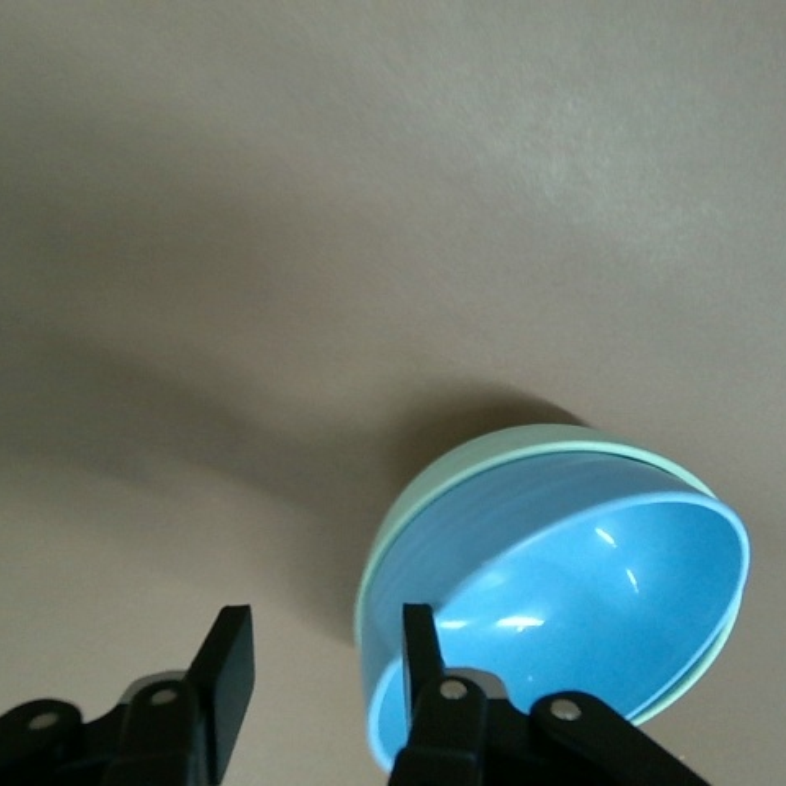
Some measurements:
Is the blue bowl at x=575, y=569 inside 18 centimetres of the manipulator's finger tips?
yes
